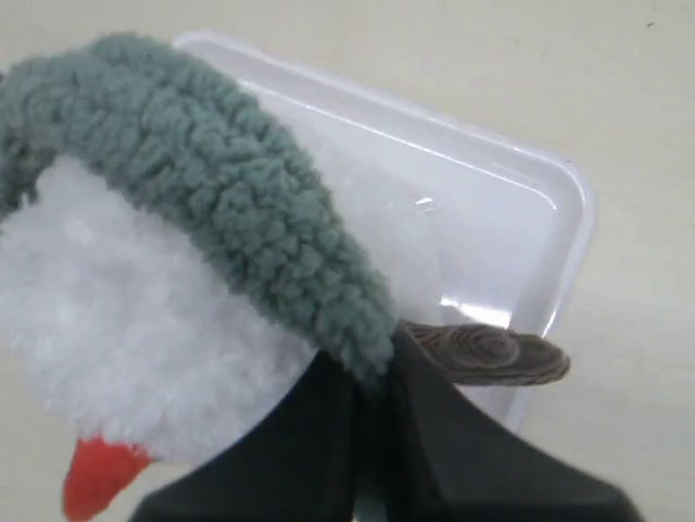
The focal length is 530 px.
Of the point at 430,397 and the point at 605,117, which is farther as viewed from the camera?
the point at 605,117

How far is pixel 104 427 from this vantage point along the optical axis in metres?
0.127

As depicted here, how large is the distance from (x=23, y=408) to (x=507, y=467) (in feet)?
1.095

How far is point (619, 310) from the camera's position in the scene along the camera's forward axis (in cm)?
27.7

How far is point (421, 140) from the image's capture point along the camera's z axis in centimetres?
29.7

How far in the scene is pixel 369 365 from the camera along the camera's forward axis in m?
0.100

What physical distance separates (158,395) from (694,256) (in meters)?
0.267

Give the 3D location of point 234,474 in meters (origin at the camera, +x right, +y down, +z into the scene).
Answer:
(-0.013, 0.027, 0.061)

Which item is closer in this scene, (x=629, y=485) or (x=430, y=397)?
(x=430, y=397)

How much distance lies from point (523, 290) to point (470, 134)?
88mm

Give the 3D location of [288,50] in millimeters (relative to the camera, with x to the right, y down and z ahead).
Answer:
(-34, -111, 316)

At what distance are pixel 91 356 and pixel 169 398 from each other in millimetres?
20

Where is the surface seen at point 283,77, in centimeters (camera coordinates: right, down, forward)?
(-3.6, -9.3, 30.9)

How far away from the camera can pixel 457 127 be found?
29.1 centimetres

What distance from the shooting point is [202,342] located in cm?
12.5

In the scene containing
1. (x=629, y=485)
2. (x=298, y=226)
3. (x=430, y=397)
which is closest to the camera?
(x=430, y=397)

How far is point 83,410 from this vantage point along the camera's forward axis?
4.96 inches

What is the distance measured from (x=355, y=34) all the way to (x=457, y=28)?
0.058 metres

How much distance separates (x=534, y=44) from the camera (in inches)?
11.67

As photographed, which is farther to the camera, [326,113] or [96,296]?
[326,113]

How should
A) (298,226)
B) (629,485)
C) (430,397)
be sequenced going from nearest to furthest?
(430,397)
(298,226)
(629,485)

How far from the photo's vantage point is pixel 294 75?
1.004ft

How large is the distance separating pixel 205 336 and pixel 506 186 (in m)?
0.209
